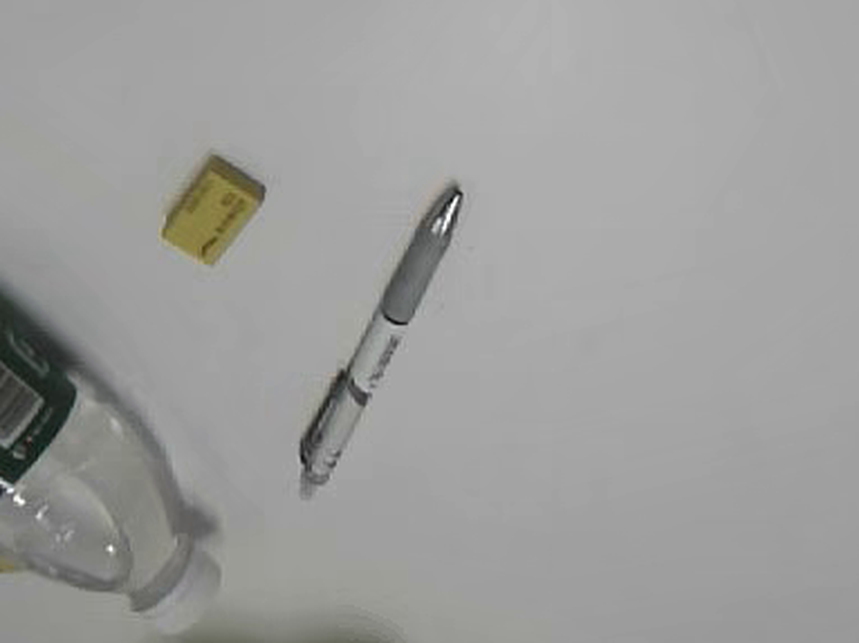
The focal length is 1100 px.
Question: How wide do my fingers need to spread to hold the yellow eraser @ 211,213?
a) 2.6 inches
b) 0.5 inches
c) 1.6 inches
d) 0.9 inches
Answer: d)

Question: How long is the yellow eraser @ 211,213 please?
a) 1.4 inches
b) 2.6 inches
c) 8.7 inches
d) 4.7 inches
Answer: a)

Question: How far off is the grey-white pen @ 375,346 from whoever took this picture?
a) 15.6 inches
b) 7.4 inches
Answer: a)

